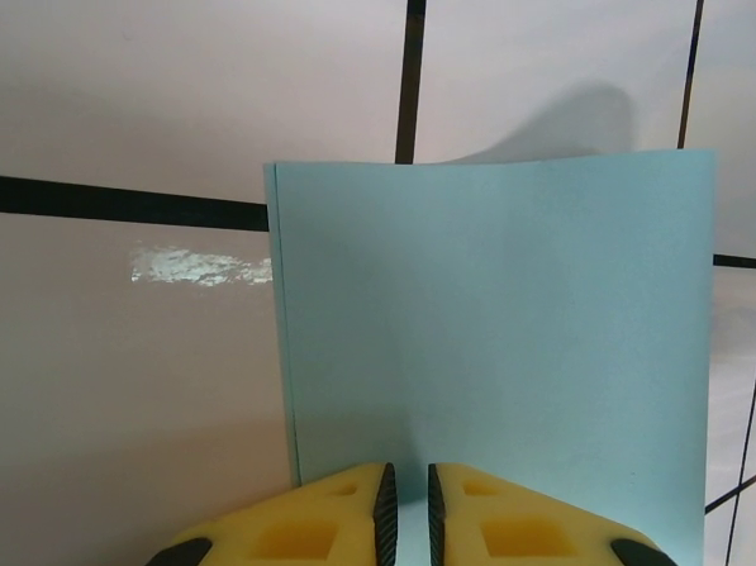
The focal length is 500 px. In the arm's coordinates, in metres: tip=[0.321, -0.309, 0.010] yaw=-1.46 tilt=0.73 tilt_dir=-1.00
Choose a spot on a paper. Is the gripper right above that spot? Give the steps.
Paper: pixel (502, 319)
Where the gripper would land: (396, 476)
Offset right in the picture ~ 0.028 m
Offset up in the picture ~ 0.028 m
Picture right, in the arm's axes = (cos(yaw), sin(yaw)) = (cos(-1.46), sin(-1.46)) = (0.111, -0.994)
Picture up, in the arm's axes = (-sin(yaw), cos(yaw)) = (0.994, 0.111)
Move = offset right * picture right + offset up * picture up = 0.028 * (0.111, -0.994) + 0.028 * (0.994, 0.111) = (0.031, -0.025) m
New position = tip + move = (0.321, -0.309) + (0.031, -0.025) = (0.352, -0.334) m
Length of the move = sqrt(0.031**2 + (-0.025)**2) = 0.040 m
Lined up (within 0.02 m)? 0.040 >= 0.02, so no
